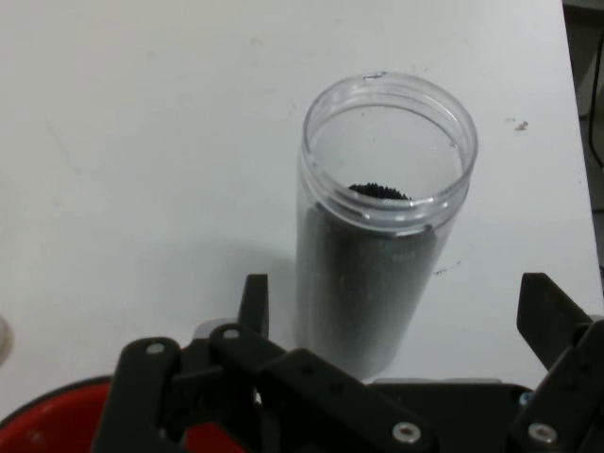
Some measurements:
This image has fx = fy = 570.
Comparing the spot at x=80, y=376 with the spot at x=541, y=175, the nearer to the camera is the spot at x=80, y=376.
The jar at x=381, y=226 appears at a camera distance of 7.6 inches.
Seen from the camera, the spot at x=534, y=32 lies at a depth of 19.5 inches.
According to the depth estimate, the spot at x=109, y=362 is 13.3 inches from the camera.
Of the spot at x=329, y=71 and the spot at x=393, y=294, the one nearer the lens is the spot at x=393, y=294.
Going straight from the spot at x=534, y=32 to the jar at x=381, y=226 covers 15.1 inches.
